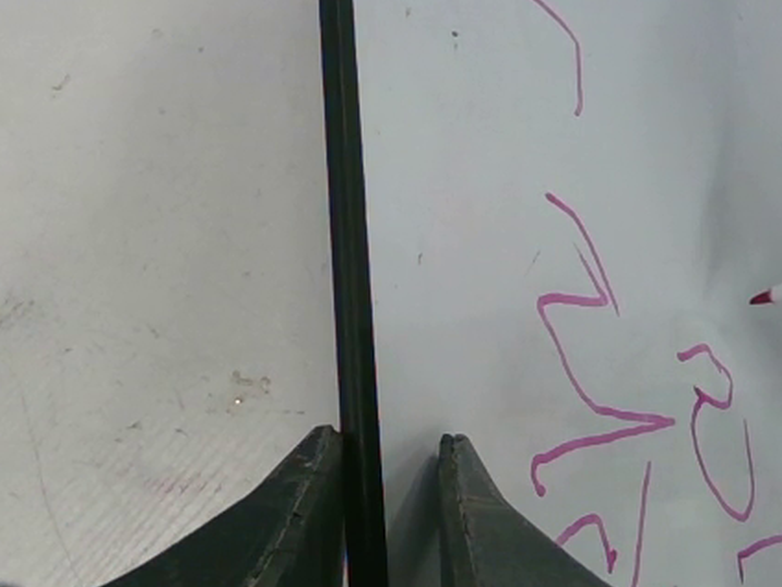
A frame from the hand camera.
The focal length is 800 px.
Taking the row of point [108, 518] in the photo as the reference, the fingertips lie above it.
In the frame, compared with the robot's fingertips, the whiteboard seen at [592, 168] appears higher.
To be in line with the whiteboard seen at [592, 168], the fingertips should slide 0.05 meters right.
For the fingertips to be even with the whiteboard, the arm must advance 0.09 meters.
